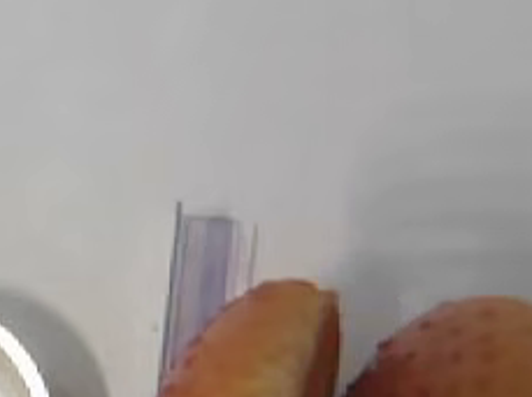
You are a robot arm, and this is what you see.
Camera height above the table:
0.242m.
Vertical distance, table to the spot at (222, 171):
0.000m.
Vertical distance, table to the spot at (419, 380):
0.072m.
